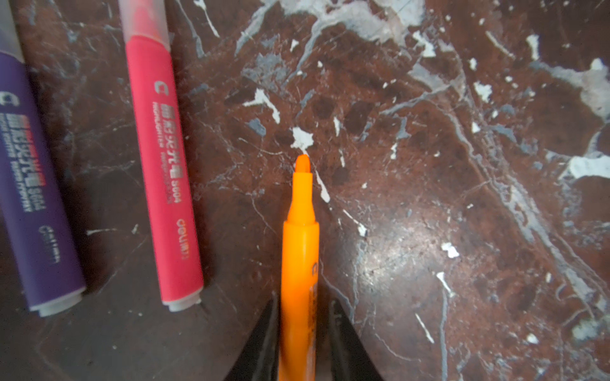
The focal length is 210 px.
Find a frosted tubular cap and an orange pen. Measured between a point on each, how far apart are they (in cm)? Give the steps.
Frosted tubular cap: pixel (143, 13), depth ≈ 8.2 cm
Orange pen: pixel (301, 228), depth ≈ 7.9 cm
Gap across the image ≈ 9.8 cm
Depth gap = 8.2 - 7.9 = 0.3 cm
Total distance = sqrt(gap across the image^2 + depth gap^2) = sqrt(9.8^2 + 0.3^2) = 9.8 cm
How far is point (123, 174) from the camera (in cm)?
9.5
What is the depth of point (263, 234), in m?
0.096
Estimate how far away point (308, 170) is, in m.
0.091
